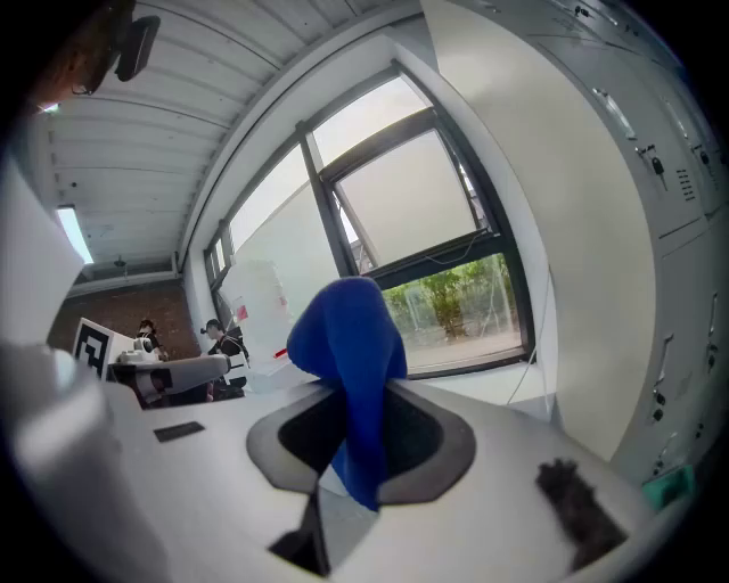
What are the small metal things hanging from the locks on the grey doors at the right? Keys
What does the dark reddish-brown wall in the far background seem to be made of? It seems to be made of brick.
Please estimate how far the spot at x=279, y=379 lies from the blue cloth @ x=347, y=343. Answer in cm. 71.6
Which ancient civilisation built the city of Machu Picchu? The Inca
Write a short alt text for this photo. A fisheye view of a gripper holding up a blue cloth over a pale table, with windows and lockers behind.
